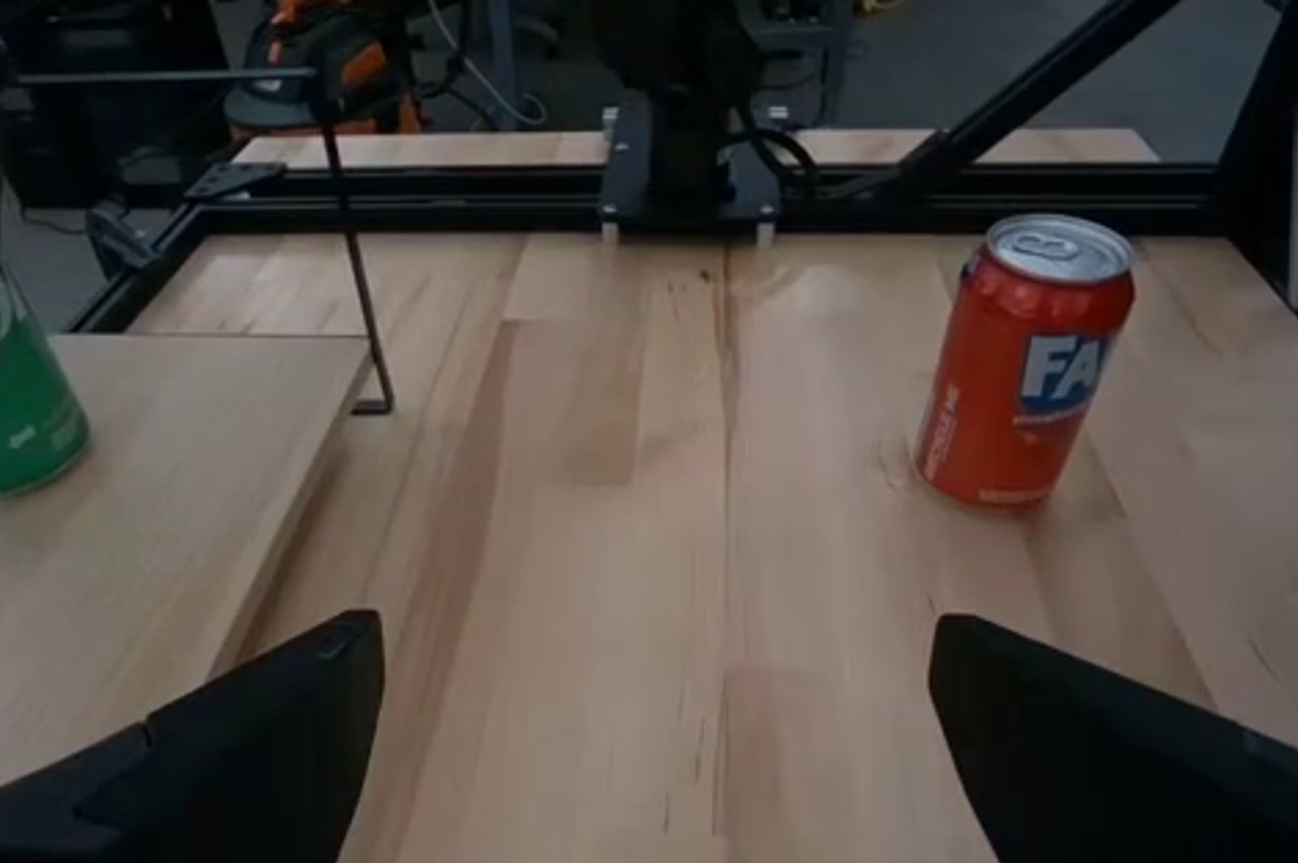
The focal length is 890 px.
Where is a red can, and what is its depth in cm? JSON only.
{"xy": [1040, 306], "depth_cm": 34.3}
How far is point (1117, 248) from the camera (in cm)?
35.3
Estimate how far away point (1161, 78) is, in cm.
283.3
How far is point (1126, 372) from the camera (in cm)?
49.4
